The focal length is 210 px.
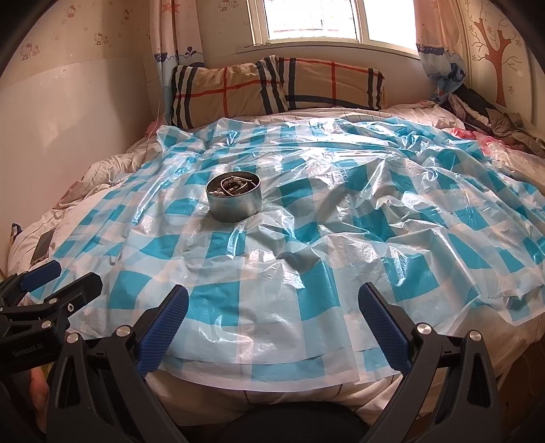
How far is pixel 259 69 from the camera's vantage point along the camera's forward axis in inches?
33.92

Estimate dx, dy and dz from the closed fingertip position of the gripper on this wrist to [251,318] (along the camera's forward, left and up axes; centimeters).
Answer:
(4.9, 2.1, -4.6)

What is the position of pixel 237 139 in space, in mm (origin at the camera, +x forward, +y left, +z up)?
(749, 138, 343)

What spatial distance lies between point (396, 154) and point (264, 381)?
53.2cm

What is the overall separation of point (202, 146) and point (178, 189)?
431mm

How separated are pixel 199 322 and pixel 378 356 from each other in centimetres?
16.0

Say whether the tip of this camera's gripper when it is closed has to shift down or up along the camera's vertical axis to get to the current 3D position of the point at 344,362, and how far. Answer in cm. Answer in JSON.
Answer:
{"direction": "down", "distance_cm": 6.2}

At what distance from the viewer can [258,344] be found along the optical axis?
0.16m

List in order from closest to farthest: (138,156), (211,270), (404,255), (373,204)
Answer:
(404,255) → (211,270) → (373,204) → (138,156)

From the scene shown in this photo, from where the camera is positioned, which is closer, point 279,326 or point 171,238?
point 279,326

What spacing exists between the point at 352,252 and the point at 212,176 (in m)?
0.37

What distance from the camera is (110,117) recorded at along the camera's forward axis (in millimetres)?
759

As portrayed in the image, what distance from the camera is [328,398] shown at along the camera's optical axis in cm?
12.0

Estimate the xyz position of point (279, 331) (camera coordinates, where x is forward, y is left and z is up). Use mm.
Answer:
(166, -5, -89)

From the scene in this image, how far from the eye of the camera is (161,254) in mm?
285

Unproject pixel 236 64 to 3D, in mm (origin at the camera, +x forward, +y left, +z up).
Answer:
(932, 217, 959)

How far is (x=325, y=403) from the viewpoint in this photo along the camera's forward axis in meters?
0.12

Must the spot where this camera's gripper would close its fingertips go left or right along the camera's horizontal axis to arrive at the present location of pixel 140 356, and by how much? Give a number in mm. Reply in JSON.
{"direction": "left", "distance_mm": 53}

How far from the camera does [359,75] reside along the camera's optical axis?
0.84 metres

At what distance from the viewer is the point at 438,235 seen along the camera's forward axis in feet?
0.62

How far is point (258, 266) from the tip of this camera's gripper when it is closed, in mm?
109

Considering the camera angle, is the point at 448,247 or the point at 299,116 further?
the point at 299,116

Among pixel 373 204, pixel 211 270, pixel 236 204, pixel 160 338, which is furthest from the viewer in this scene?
pixel 236 204

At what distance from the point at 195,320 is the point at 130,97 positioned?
1.39 meters

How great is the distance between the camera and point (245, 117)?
936 millimetres

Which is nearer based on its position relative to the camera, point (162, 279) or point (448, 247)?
point (448, 247)

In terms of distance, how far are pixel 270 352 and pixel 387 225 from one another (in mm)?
228
